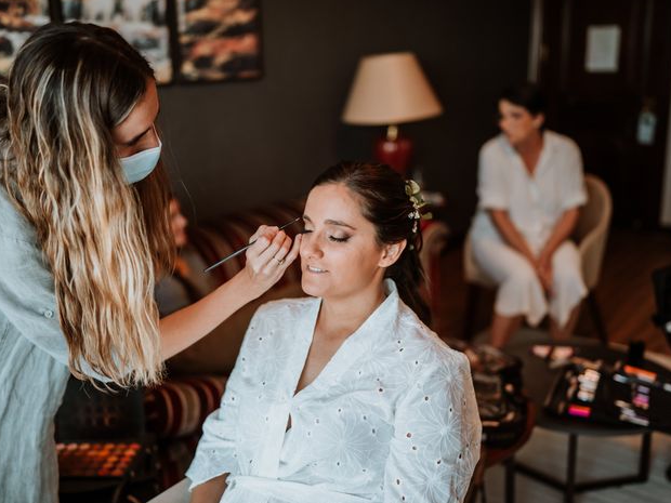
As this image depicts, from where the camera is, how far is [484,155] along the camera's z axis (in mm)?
3307

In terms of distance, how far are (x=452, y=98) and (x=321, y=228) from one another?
3353 millimetres

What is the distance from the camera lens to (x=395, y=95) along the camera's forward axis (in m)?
3.44

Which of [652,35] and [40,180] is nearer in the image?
[40,180]

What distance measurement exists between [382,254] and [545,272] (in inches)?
72.8

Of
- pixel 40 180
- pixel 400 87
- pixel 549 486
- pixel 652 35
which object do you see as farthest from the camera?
pixel 652 35

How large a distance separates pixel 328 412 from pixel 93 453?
638 mm

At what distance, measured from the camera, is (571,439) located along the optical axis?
2130 mm

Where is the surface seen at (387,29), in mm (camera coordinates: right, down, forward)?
(284, -1200, 3987)

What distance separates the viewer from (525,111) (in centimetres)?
315

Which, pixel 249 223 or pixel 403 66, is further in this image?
pixel 403 66

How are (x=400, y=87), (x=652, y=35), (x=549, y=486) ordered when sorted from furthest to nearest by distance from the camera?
(x=652, y=35) → (x=400, y=87) → (x=549, y=486)

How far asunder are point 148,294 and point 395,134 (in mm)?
2606

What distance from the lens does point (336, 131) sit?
3.80m

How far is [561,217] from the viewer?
3.30 meters

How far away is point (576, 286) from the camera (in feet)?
10.2

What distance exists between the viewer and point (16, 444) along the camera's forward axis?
1.34 metres

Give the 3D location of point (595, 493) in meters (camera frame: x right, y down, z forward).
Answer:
(0.84, 0.78, 2.38)

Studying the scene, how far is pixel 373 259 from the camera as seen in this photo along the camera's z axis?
151 centimetres

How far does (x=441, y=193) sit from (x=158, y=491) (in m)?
3.31

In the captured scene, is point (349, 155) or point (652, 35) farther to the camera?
point (652, 35)

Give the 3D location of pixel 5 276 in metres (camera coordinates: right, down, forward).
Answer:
(-0.52, 0.04, 1.17)

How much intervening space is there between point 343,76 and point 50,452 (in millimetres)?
2736
